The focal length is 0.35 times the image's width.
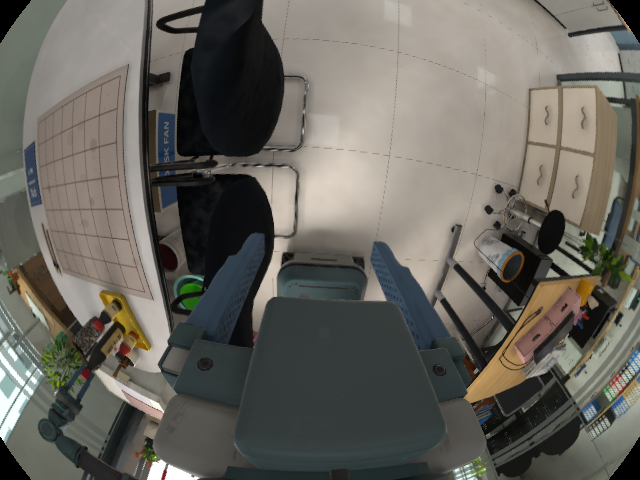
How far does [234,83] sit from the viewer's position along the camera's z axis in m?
0.173

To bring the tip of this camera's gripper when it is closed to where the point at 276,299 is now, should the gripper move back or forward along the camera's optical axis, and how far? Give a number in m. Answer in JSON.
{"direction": "back", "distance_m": 0.120}

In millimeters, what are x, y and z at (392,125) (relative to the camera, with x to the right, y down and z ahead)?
(375, -592, 1026)

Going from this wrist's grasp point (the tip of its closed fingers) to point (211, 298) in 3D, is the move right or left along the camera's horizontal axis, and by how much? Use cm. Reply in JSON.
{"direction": "left", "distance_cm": 4.7}

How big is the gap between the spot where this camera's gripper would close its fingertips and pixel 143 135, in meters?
0.471

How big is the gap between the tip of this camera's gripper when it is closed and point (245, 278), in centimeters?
6.6

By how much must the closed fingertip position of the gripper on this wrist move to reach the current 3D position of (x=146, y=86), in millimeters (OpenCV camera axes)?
(-371, -335, 134)

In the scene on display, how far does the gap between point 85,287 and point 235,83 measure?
89.8cm

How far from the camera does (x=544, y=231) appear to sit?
0.729 meters

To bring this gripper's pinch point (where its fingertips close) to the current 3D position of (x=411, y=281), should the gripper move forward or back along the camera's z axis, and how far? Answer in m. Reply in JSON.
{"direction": "back", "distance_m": 0.052}

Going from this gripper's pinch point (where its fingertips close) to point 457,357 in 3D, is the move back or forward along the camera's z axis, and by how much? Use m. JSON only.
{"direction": "back", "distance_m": 0.102}

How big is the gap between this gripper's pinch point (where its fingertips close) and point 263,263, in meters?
0.509

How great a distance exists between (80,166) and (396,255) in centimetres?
151.4

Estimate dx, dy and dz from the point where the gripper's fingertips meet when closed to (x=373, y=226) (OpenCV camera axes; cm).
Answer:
(30.3, -8.2, 108.4)

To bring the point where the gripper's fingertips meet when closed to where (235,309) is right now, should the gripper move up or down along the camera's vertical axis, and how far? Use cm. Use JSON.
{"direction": "down", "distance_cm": 2.8}

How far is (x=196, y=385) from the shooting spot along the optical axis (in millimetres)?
43

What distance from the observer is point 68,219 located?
385 millimetres

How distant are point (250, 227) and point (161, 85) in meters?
1.199

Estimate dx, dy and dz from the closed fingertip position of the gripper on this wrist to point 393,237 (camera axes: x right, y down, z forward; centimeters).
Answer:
(43.2, -2.0, 111.3)

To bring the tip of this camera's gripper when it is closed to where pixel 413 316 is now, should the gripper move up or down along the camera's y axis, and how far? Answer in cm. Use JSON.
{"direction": "down", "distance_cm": 2.8}
